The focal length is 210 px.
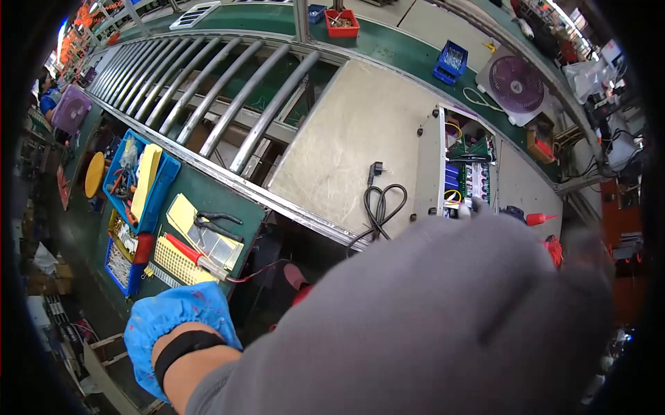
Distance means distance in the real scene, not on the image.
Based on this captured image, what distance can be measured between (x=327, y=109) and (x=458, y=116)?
1.378 feet

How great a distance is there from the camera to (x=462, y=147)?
0.51m

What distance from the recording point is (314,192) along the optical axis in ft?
1.96

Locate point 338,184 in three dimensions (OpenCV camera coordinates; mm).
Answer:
(11, -54, 603)

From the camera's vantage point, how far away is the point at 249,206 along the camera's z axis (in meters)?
0.56

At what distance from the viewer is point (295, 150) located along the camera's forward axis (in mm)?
623

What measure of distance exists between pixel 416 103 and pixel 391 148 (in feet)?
0.76

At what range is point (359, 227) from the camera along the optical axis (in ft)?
1.90

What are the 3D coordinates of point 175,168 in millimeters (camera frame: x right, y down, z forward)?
(-526, -113, 552)

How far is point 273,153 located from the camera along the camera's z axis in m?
0.91

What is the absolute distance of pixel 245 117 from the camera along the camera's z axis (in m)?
0.90

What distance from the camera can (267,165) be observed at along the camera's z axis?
2.935 ft

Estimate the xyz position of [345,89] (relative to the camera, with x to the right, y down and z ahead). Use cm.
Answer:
(3.6, -38.3, 64.7)

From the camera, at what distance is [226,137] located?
4.035 feet
